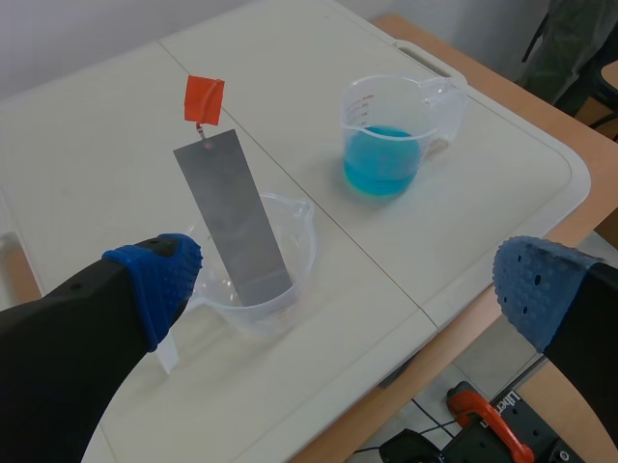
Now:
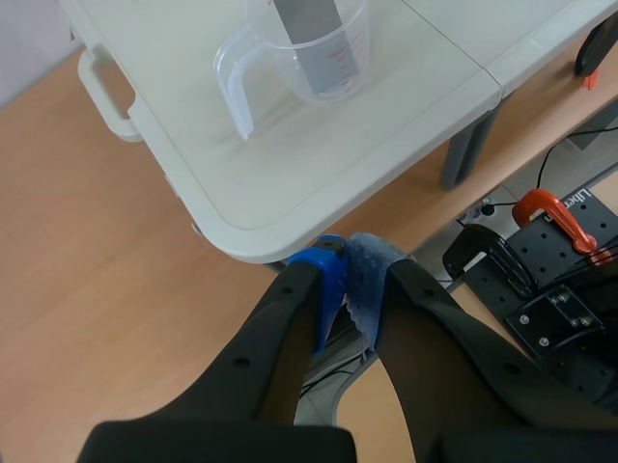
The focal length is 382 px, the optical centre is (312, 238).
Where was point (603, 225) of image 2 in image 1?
[535, 432]
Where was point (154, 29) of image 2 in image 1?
[77, 224]
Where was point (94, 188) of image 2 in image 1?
out of view
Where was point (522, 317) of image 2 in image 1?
out of view
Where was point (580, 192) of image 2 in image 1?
[510, 394]
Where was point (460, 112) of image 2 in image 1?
[400, 355]
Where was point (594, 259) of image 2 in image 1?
out of view
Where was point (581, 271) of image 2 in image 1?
out of view
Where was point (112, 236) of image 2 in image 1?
out of view
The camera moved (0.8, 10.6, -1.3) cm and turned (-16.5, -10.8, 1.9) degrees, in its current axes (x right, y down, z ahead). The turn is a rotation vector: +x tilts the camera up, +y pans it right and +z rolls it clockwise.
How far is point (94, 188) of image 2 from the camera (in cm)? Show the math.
Match in image 1: out of view, so can't triangulate
Depth ≈ 62.7 cm
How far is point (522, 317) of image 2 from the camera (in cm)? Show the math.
Match in image 1: out of view, so can't triangulate
Depth ≈ 41.4 cm
